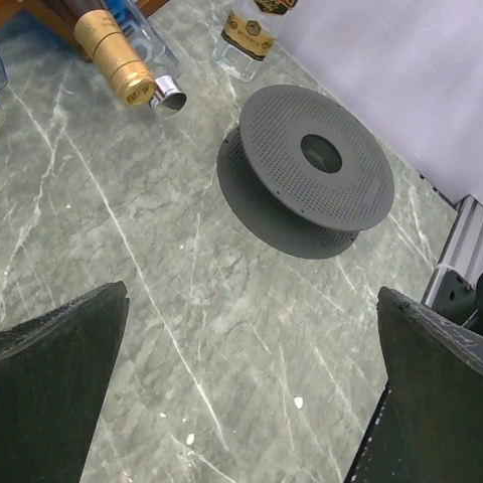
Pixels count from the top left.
Tell me how far into the scene the wine bottle at (99, 35) sits, measured from the camera.
A) 18 centimetres
B) 29 centimetres
B
What advance is still needed to bring the fingertips level with the blue bottle at (149, 45)?
A) 31 centimetres
B) 51 centimetres
A
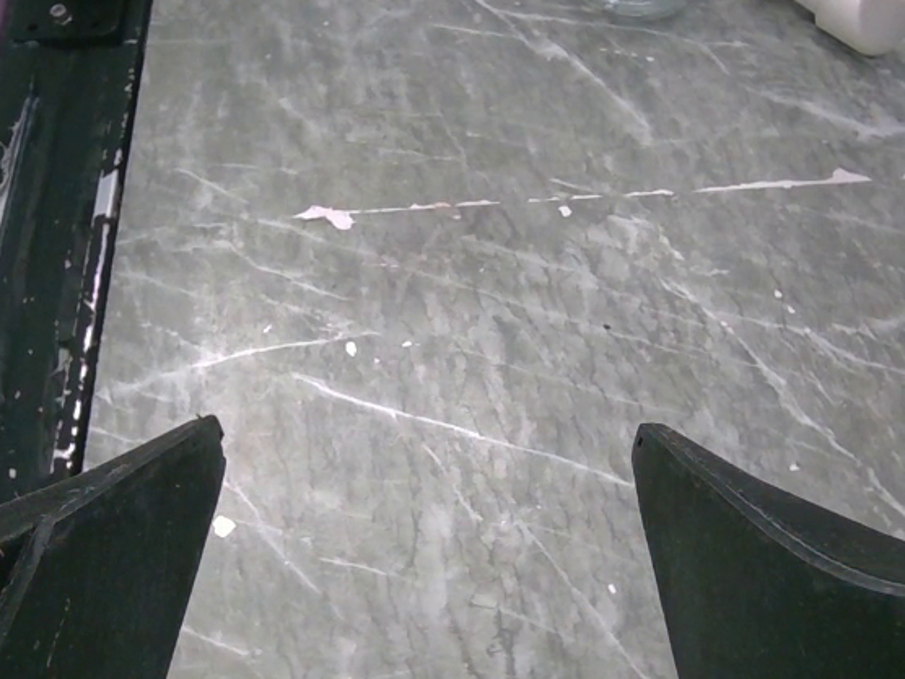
Tell me how far into the scene the white pipe at (866, 7) sits, measured from the camera.
A) 22 centimetres
B) 41 centimetres
C) 11 centimetres
B
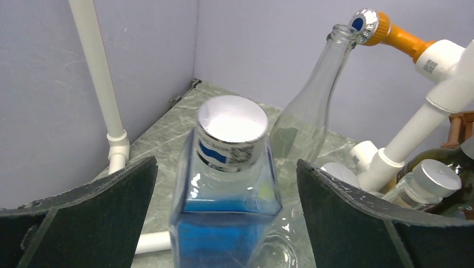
Tell me how far into the scene the bottle at (430, 183) sits, measured from the camera.
A) 20 centimetres
B) 13 centimetres
A
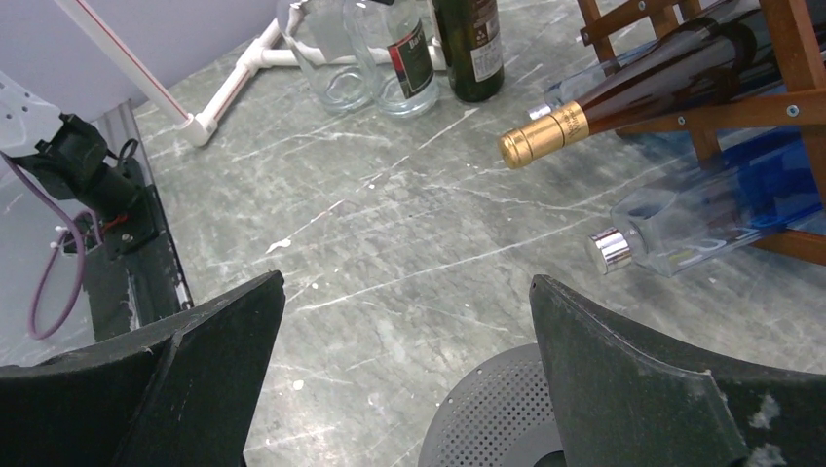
Tell me how far into the scene the rack at (796, 107) sits, measured from the camera.
A) 57 centimetres
B) 39 centimetres
C) 26 centimetres
C
